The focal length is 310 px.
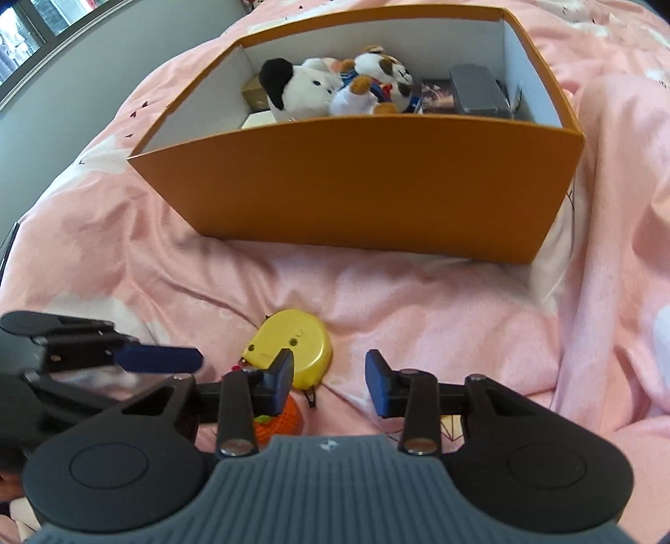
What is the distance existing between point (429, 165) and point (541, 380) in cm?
14.3

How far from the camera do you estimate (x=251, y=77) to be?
1.048 feet

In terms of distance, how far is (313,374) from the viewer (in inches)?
7.82

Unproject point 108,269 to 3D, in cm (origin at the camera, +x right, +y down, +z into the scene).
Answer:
(-21.0, -1.2, 24.5)

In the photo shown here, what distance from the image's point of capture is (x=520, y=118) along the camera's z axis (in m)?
0.20

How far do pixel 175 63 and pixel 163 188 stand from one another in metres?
0.43

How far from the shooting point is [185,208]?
0.805 feet

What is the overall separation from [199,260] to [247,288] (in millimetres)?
62

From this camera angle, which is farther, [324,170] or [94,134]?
[94,134]

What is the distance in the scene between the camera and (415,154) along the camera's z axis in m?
0.14

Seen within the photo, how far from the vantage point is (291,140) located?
14.9 centimetres

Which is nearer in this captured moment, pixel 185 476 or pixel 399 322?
pixel 185 476

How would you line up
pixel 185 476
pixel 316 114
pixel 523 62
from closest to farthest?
pixel 185 476, pixel 523 62, pixel 316 114

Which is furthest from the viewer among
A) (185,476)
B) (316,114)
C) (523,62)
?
(316,114)

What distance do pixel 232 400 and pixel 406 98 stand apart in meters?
0.29

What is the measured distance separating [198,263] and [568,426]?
274 mm

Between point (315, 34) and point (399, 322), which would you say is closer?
point (399, 322)

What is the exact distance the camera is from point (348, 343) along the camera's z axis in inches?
8.26

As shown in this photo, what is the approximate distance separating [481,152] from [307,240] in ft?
0.50

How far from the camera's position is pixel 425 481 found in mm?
46

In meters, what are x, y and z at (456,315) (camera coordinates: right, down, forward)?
(0.081, 0.022, 0.190)

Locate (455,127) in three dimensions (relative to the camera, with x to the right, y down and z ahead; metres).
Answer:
(0.054, -0.066, 0.115)

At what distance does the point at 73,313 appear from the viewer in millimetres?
199
